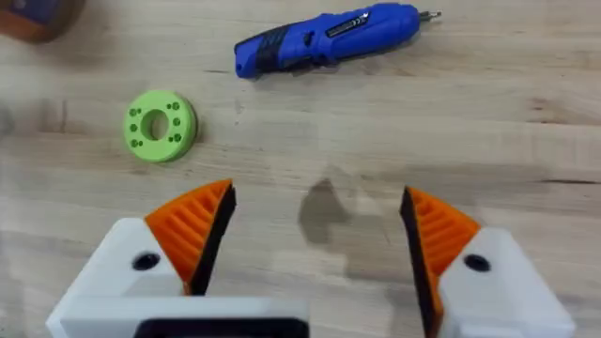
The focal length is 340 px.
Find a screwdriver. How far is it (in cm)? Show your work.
Location: (323, 38)
Edge pixels: (235, 58), (440, 14)
Size in pixels = √((440 − 235)² + (58 − 14)²) = 210 px
Physical size ≈ 23.4 cm
Distance from the camera = focal length × physical size ÷ size in pixels = 340 × 23.4 ÷ 210 = 37.9 cm
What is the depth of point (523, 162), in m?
0.356
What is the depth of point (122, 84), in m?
0.451
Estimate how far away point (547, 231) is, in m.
0.347
